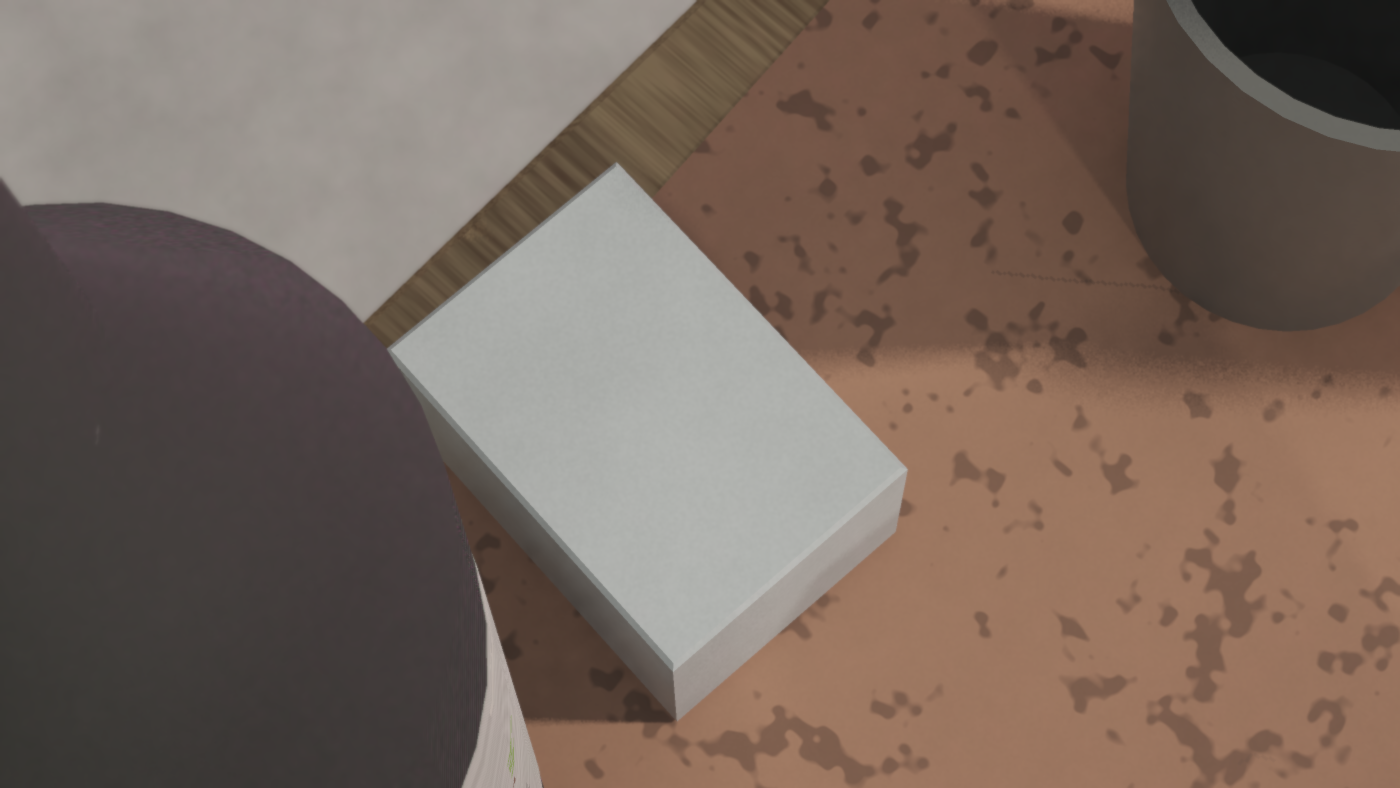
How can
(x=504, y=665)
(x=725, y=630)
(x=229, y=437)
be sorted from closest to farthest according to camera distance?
(x=229, y=437), (x=504, y=665), (x=725, y=630)

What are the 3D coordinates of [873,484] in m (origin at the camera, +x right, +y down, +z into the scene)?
(0.025, 0.013, 0.440)

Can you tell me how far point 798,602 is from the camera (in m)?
0.460

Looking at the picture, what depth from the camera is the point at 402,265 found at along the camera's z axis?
1.445 m

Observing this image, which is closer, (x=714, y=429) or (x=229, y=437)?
(x=229, y=437)

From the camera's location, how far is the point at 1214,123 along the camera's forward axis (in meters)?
0.409

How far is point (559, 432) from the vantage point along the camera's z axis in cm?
44.3

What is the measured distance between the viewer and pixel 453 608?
0.916 feet

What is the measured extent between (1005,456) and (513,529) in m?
0.080

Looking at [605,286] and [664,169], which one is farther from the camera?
[664,169]

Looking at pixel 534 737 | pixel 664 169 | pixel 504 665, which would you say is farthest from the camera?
pixel 664 169

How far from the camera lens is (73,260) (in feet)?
0.787

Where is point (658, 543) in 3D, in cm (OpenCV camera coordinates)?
(-0.6, 2.2, 43.7)

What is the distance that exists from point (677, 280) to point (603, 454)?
1.16 inches

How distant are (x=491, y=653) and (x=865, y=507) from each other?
129 mm

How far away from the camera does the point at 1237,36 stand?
1.603 ft

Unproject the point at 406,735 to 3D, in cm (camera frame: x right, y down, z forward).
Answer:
(-2.7, 3.1, 27.4)

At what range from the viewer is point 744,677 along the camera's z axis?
46.7 centimetres

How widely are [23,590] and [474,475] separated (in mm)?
231

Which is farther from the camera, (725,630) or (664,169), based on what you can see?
(664,169)

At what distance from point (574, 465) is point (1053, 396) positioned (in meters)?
0.086

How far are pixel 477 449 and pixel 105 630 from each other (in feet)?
0.675

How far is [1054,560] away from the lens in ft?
1.551
